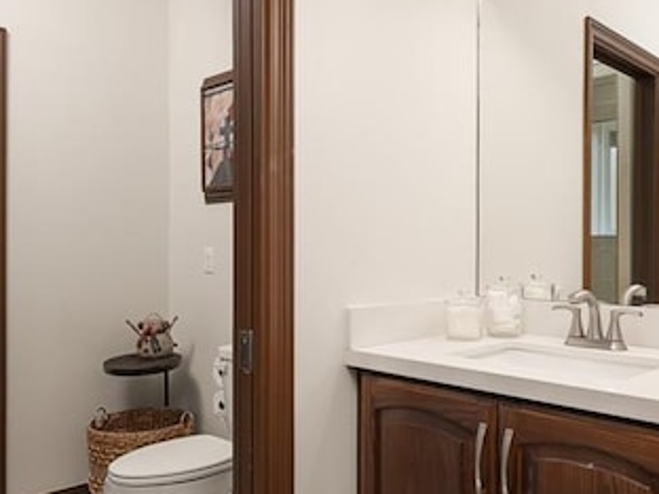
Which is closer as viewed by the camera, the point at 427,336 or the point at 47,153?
the point at 427,336

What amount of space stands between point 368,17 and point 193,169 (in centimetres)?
168

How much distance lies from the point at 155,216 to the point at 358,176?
1.90 meters

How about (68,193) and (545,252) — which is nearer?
(545,252)

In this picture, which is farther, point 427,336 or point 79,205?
point 79,205

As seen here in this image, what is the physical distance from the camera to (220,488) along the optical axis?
2.30m

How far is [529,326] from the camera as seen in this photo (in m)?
1.93

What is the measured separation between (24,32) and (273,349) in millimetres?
2189

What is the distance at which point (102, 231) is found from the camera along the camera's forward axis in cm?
318

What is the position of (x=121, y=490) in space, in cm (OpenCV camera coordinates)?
(-67, 79, 218)

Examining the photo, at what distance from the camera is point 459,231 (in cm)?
198

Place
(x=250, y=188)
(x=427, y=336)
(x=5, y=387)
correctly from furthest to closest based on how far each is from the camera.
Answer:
1. (x=5, y=387)
2. (x=427, y=336)
3. (x=250, y=188)

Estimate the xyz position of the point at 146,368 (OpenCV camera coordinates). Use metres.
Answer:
(-0.79, 0.53, 2.93)

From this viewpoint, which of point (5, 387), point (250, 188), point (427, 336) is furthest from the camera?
point (5, 387)

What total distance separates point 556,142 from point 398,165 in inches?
20.3

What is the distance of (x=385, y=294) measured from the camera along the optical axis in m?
1.73

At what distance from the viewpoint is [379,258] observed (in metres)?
1.72

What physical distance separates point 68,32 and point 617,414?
2844 mm

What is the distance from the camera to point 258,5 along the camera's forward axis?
4.80 feet

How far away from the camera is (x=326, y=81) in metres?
1.59

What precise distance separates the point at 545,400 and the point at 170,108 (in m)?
2.61

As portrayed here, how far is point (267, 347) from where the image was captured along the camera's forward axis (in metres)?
1.46

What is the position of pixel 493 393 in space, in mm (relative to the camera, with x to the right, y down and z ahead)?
(343, 306, 1345)
